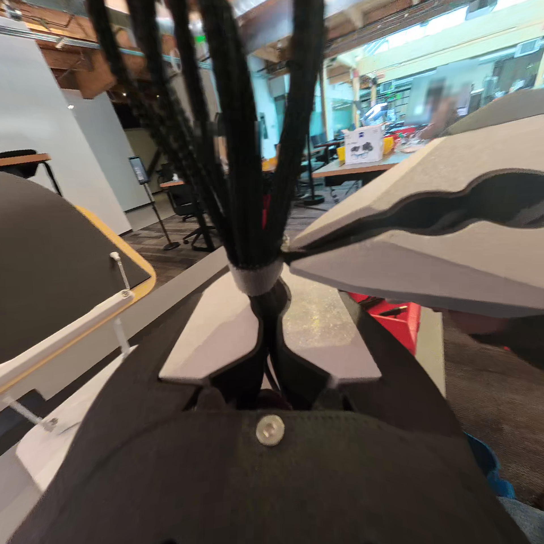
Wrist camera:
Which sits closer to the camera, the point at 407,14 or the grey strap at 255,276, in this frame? The grey strap at 255,276
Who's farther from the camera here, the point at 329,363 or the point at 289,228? The point at 289,228
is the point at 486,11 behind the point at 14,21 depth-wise Yes
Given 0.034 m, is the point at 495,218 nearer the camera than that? No
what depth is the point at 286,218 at About 0.06 m
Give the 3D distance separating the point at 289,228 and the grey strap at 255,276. About 3.09 m
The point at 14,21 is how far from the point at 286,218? About 5.48 m
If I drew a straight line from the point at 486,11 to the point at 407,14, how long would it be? About 1.33 m
